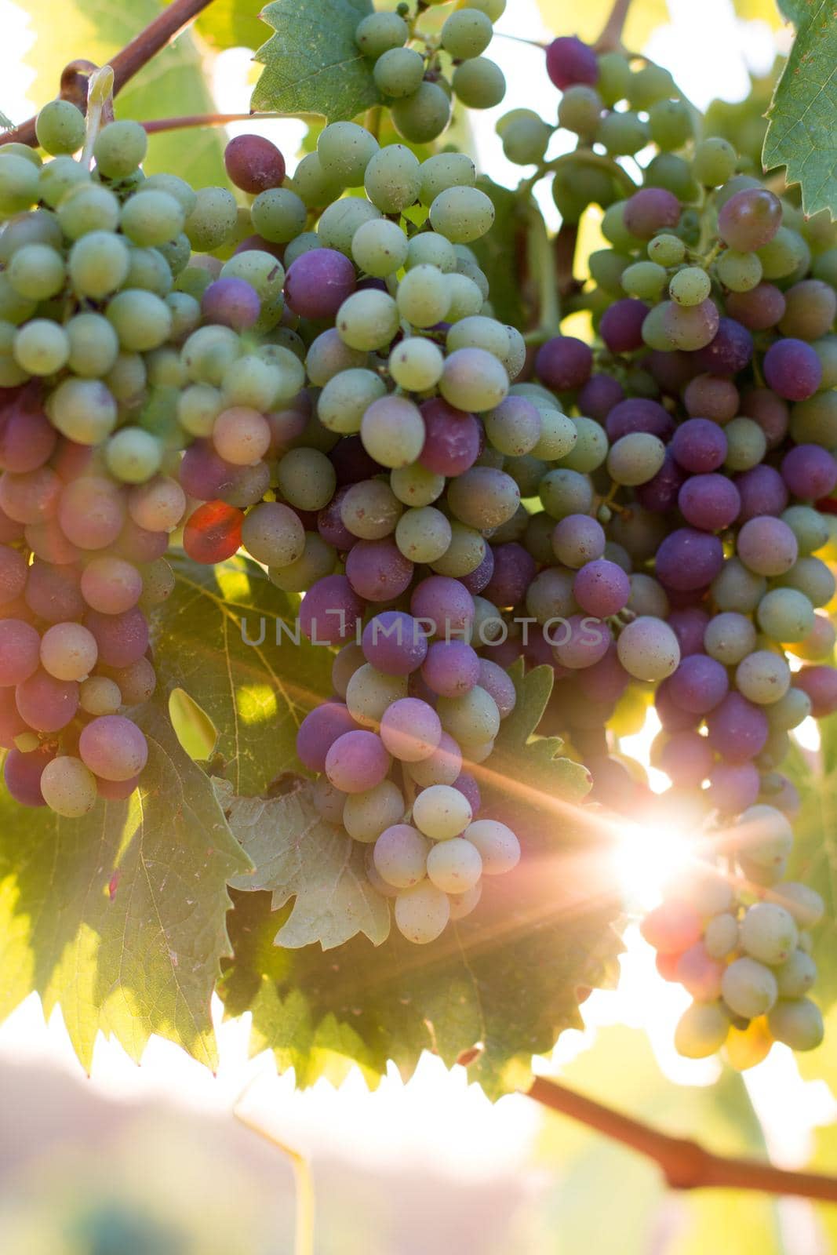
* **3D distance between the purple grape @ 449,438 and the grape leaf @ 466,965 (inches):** 5
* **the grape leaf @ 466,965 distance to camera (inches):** 14
